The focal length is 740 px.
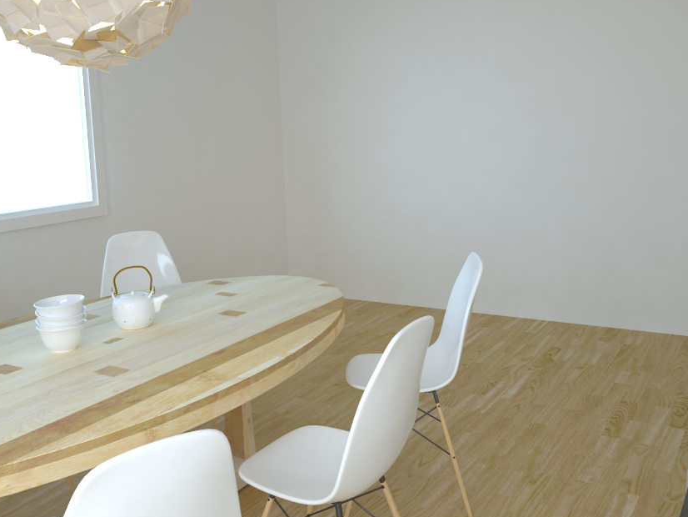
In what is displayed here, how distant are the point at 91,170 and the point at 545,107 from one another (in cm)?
289

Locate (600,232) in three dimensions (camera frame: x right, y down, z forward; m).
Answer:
(1.64, -0.17, 4.78)

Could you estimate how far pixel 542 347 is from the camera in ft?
14.8

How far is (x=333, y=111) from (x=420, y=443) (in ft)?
10.1

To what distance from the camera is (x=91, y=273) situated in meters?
4.34

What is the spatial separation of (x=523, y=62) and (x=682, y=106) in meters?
1.01

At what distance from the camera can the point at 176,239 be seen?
4.94 meters

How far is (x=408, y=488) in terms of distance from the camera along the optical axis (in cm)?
289

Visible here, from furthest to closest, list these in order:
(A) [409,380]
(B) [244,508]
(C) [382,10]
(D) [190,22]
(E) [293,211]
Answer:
(E) [293,211]
(C) [382,10]
(D) [190,22]
(B) [244,508]
(A) [409,380]

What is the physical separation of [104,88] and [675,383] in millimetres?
3554

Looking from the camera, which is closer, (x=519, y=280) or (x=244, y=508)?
(x=244, y=508)

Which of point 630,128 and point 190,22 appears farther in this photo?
point 190,22

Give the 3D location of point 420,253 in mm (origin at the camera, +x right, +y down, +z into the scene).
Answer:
(561, -42, 5463)

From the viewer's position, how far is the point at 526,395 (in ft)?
12.4

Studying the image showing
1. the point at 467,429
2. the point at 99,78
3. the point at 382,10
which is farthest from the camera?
the point at 382,10

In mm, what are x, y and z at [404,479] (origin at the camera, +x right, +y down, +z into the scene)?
(235, 860, 2959)

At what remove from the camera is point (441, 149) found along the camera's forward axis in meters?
5.23

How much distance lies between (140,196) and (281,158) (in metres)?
1.57

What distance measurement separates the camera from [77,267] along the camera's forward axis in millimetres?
4249

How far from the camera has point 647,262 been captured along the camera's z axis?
467 cm

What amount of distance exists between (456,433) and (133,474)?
7.77 feet

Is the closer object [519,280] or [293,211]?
[519,280]

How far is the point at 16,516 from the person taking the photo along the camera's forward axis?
9.05ft
